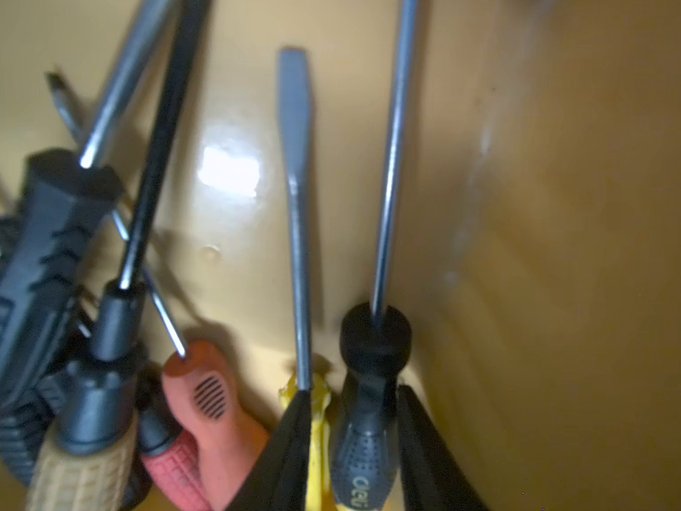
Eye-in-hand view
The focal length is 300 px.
Input: What's the z-distance of the surface at (312, 464) from the camera? Roughly is fine.
Output: Somewhere near 11 cm.
Input: Determine the distance from the black-handled screwdriver at (372, 336) to the surface at (125, 180). Roughly is fine.
Output: Approximately 8 cm.
Input: Camera-to-surface at (125, 180) range? Roughly is fine.
Output: 8 cm, roughly.
Input: Tell me which of the surface at (211, 407) and the surface at (455, 150) sits nearer to the lens.
Output: The surface at (455, 150) is closest.
Input: Along the viewing direction, how far away is the surface at (439, 182)? Roughly is fine.
Output: It's 8 cm away.
Input: From the camera, how far is the black-handled screwdriver at (372, 336)? Roughly is fine.
Output: Estimated at 9 cm.
